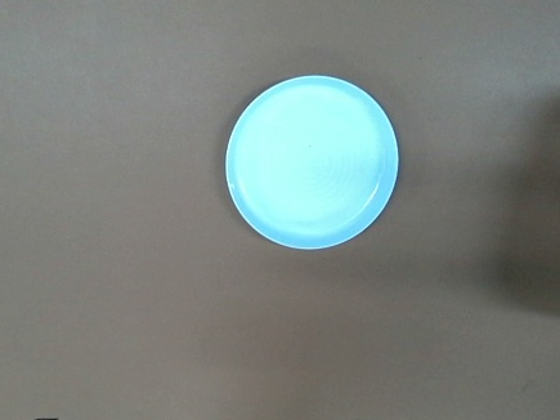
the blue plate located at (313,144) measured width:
0.183 meters
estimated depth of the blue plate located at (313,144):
0.544 meters
